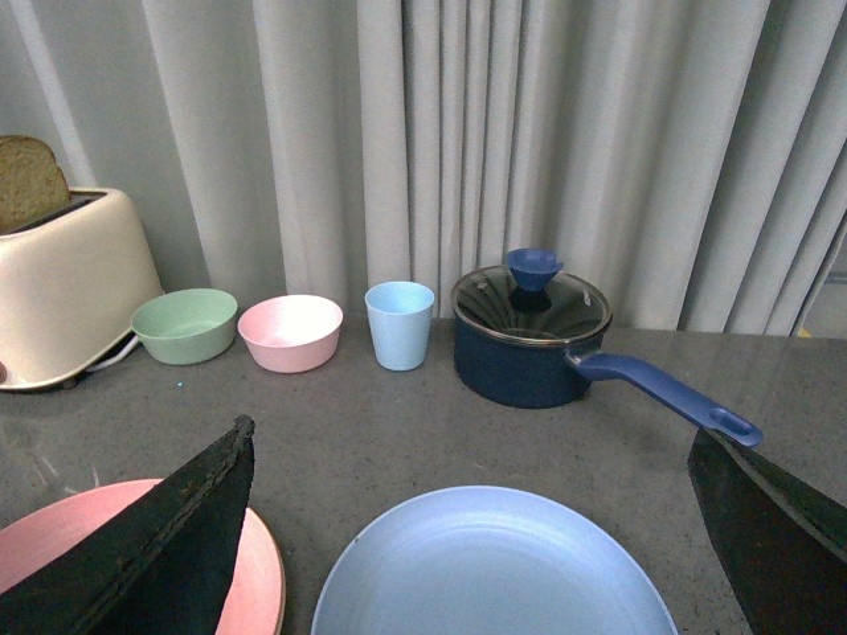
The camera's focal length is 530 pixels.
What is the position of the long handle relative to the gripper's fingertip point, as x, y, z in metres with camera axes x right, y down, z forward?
(0.187, 0.031, 0.317)

